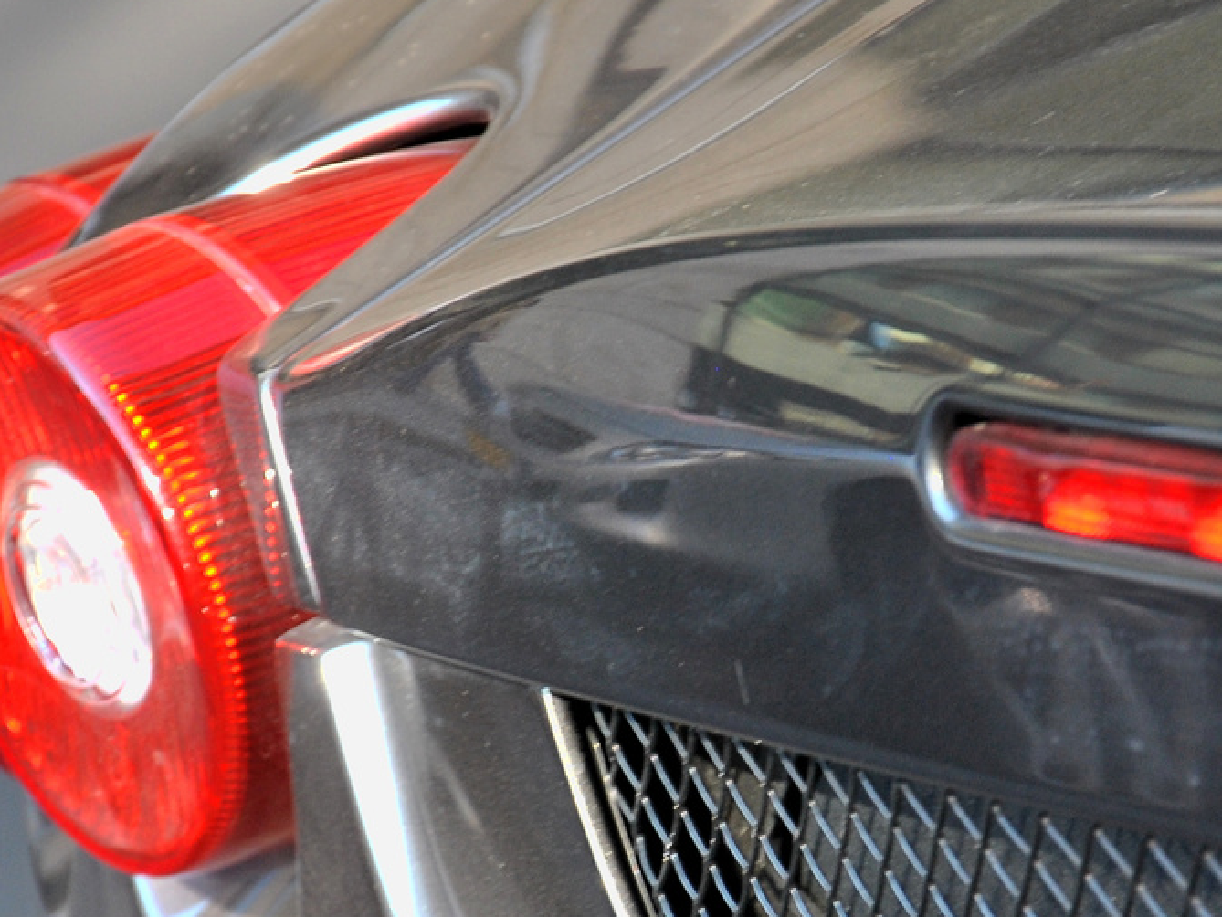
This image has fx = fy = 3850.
The taillight housing near (99, 501) has a depth from the camera of 96.0 cm.
The camera depth at the circular reverse light is 98.3 cm.
The direct distance between the circular reverse light near (75, 589) and the surface at (870, 707) works out to 24.8 cm.
The photo places the surface at (978, 463) at a depth of 80.4 cm.
Measured from the camera, the surface at (1093, 632) is 79.3 cm away.
The camera is separated from the surface at (870, 707) by 83.5 cm.
